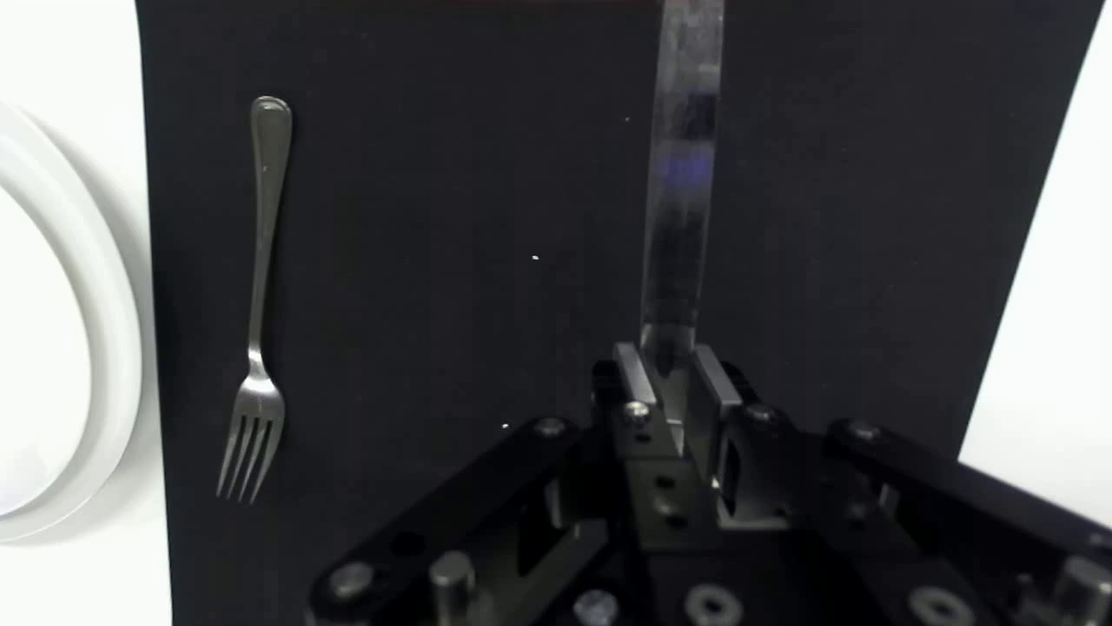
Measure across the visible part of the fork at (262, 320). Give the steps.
True size ≈ 19.9 cm
Opposite edges: (246, 504), (282, 100)
Apparent size = √((282 - 246)² + (504 - 100)²) = 406 px
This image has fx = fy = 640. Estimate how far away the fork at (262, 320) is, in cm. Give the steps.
Depth = focal length · true size / apparent size = 640 · 19.9 / 406 = 31.4 cm
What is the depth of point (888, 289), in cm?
26.5
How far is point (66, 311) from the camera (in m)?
0.29
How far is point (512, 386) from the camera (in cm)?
29.2
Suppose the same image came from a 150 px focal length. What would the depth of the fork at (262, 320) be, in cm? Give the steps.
Depth = focal length · true size / apparent size = 150 · 19.9 / 406 = 7.4 cm
